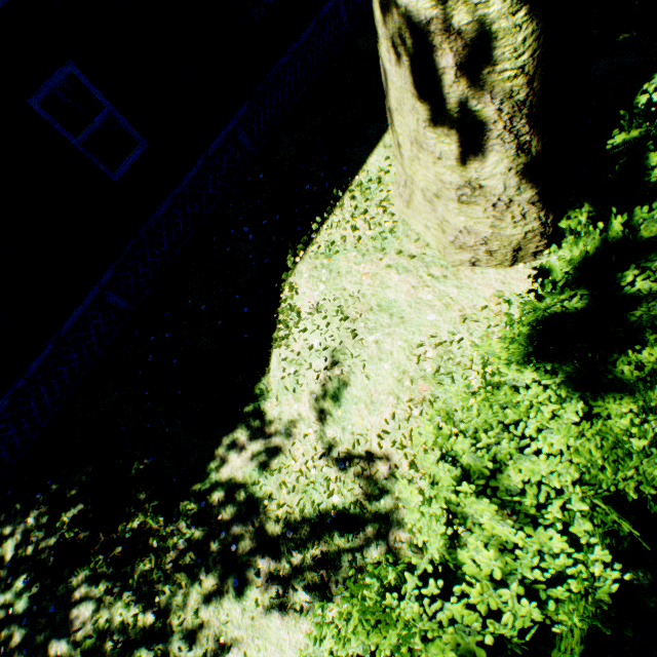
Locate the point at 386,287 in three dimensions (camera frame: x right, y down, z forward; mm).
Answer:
(821, -574, 4648)

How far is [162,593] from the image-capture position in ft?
14.3

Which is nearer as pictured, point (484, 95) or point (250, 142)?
point (484, 95)

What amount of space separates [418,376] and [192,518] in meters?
3.79

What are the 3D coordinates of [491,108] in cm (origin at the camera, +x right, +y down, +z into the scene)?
(154, -208, 310)

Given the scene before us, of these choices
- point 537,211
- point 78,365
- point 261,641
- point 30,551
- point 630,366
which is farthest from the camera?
point 78,365

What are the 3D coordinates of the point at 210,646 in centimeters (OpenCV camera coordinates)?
(-140, 377, 390)

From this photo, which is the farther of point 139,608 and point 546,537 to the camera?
point 139,608

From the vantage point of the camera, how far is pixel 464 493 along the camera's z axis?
2178 millimetres

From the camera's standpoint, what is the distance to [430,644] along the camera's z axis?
5.99 feet

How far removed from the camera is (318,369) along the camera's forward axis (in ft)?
15.2

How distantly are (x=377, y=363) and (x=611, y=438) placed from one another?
7.99 ft

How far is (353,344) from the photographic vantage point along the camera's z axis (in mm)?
4402

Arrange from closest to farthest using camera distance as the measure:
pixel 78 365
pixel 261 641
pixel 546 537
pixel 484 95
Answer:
pixel 546 537, pixel 484 95, pixel 261 641, pixel 78 365

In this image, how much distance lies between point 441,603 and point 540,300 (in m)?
2.33

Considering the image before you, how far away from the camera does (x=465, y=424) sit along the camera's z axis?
7.41 ft

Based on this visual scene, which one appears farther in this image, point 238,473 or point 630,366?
point 238,473

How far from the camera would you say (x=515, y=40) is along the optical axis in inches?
104

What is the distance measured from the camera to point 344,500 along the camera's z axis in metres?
4.05

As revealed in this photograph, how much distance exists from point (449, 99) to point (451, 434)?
10.3 feet

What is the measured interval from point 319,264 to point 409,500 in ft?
12.7

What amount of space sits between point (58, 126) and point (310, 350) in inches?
230

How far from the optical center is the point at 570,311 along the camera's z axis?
243cm
